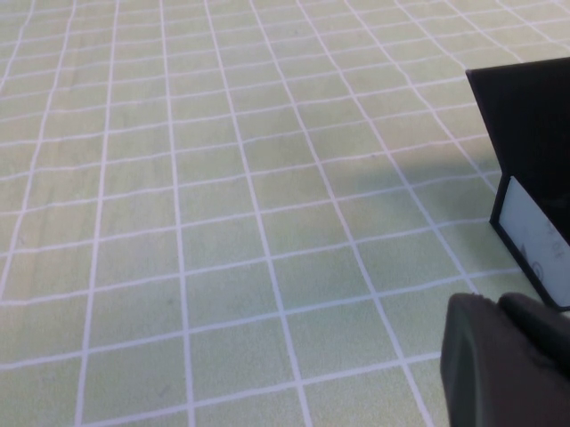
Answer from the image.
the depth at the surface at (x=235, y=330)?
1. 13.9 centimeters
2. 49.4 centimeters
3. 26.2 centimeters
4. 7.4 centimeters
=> 3
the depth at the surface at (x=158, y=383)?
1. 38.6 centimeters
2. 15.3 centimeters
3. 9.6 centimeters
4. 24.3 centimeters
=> 4
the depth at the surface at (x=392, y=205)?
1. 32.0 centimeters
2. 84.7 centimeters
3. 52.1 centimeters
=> 1
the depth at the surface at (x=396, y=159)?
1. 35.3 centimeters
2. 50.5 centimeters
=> 1
